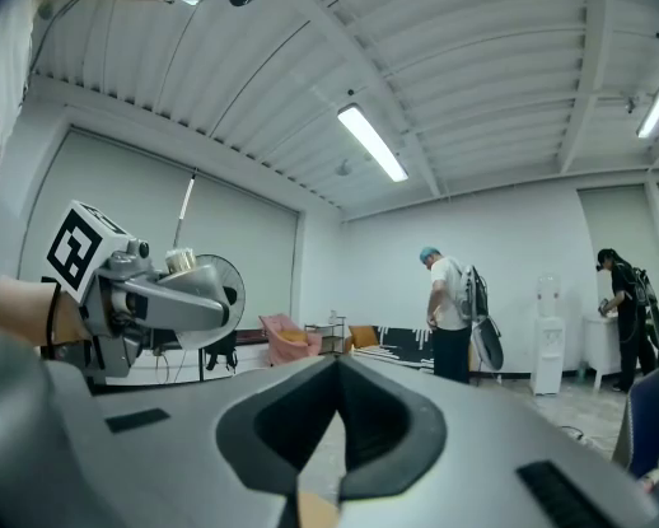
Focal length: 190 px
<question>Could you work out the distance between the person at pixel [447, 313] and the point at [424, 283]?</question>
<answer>1.55 meters.</answer>
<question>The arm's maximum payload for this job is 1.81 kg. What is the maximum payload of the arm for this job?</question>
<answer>The maximum payload is 1.81 kg.</answer>
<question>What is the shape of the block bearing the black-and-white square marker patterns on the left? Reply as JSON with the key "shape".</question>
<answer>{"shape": "cube"}</answer>
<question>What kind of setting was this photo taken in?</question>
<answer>An indoor room with white walls</answer>
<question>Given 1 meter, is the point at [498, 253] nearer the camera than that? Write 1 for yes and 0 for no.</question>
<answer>0</answer>
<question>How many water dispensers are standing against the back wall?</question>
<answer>There is one water dispenser.</answer>
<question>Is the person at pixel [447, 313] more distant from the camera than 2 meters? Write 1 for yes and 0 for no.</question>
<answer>0</answer>
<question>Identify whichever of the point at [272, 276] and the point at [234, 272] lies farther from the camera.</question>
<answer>The point at [272, 276].</answer>
